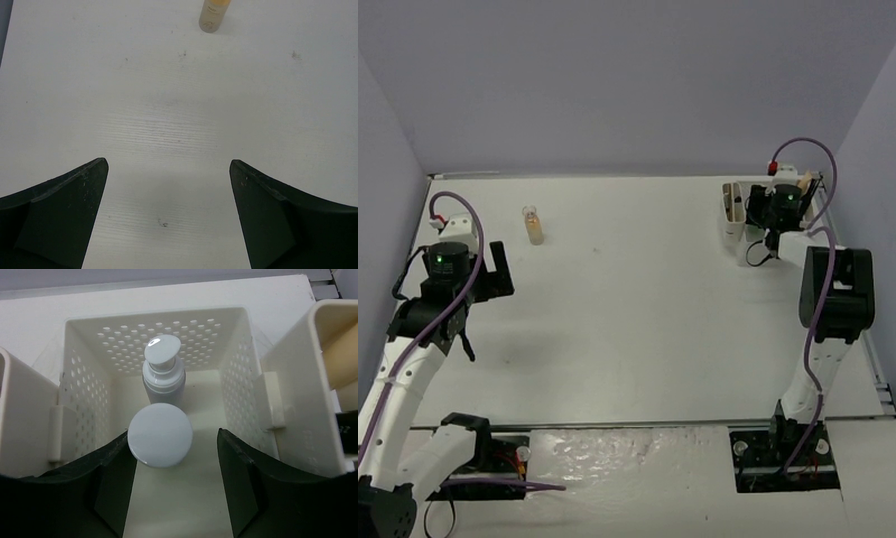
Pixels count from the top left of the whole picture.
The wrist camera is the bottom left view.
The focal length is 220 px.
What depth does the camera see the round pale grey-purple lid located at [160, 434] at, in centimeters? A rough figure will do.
Approximately 10 cm.

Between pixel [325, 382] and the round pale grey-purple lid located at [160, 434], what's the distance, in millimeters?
That's roughly 69 mm.

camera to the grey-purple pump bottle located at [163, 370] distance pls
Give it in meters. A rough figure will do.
About 0.13 m from the camera.

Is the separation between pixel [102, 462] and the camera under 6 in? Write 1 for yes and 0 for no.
1

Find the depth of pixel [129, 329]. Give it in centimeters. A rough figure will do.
The depth is 15 cm.

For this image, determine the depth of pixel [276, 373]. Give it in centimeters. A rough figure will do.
It's 11 cm away.

